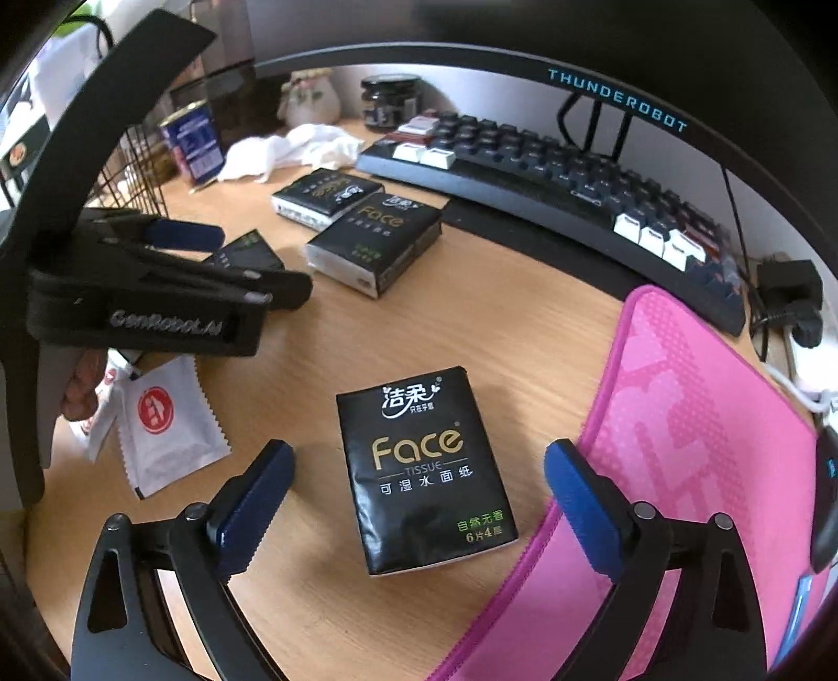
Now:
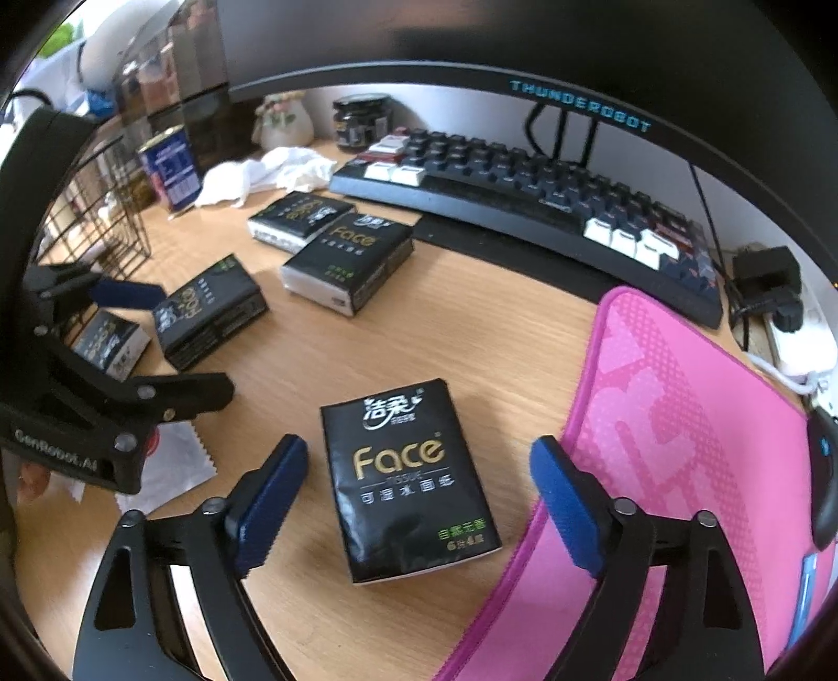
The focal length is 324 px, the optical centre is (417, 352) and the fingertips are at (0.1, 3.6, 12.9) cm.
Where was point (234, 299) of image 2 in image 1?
[256, 275]
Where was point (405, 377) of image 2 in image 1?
[427, 363]
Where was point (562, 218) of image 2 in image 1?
[593, 212]
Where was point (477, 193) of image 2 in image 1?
[508, 180]
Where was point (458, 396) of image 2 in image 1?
[478, 385]
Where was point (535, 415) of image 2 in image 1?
[555, 409]
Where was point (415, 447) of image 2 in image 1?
[435, 437]
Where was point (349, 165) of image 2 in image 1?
[376, 144]
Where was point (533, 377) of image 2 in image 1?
[556, 371]
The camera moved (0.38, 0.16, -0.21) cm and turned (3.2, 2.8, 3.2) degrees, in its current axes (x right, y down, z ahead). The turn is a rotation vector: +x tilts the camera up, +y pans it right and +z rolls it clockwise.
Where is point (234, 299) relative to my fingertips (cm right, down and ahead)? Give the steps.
Same point in image 1: (256, 275)
Lens distortion: too large to triangulate
Depth by eye ≈ 13.9 cm
Right of the camera ≈ -9.0 cm
Down from the camera ≈ -2.6 cm
From the fingertips = (right, down, depth) − fingertips = (-9.0, -2.6, 13.9) − (0.1, 3.6, 12.9) = (-9.1, -6.2, 1.0) cm
Between the fingers? no
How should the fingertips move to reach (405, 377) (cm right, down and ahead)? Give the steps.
Same point in image 1: (427, 363)
Lens distortion: small
Without the rotation = (427, 363) rotated by (-3.2, -2.8, -3.2) degrees = (412, 381)
Disparity in x = 412 − 405 = 7 px, too small to triangulate
Depth by eye ≈ 13.9 cm
Right of the camera = (x − centre x) × depth ÷ focal length = (405 − 417) × 13.9 ÷ 324 = -0.5 cm
Down from the camera = (y − centre y) × depth ÷ focal length = (377 − 352) × 13.9 ÷ 324 = 1.1 cm
From the fingertips = (right, down, depth) − fingertips = (-0.5, 1.1, 13.9) − (0.1, 3.6, 12.9) = (-0.6, -2.5, 1.0) cm
Between the fingers? no
